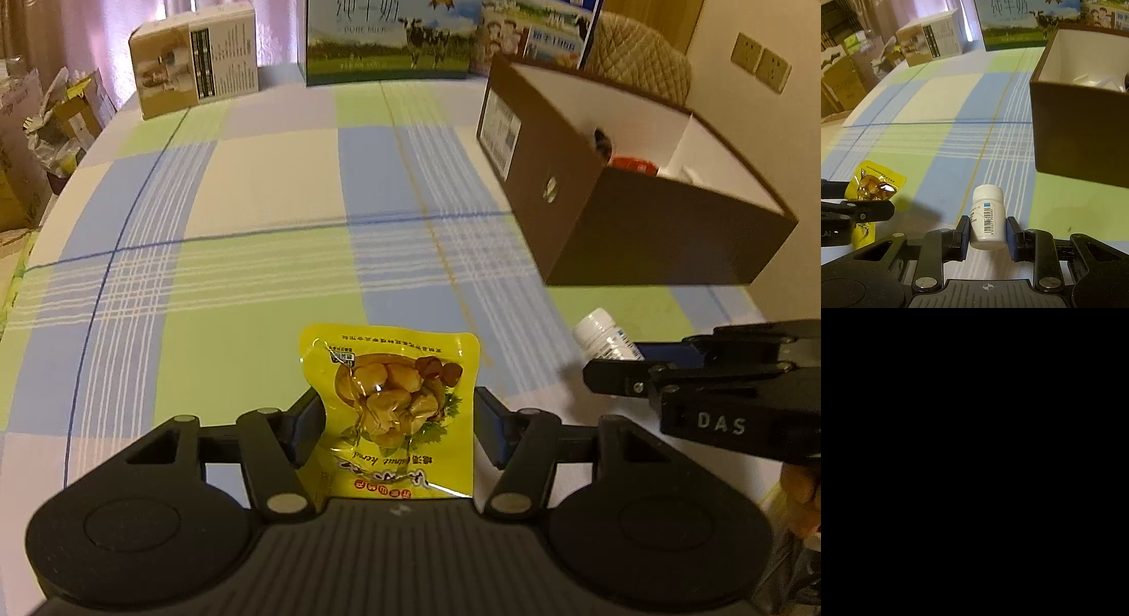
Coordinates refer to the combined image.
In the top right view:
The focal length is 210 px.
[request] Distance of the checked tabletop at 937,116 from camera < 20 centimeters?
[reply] no
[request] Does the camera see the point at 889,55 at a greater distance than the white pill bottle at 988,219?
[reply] yes
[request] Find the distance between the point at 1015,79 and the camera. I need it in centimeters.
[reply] About 42 centimeters.
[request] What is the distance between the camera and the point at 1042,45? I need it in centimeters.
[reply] Depth: 51 centimeters.
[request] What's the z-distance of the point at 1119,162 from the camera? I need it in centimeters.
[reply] Looks like 18 centimeters.
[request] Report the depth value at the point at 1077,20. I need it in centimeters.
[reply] Roughly 43 centimeters.
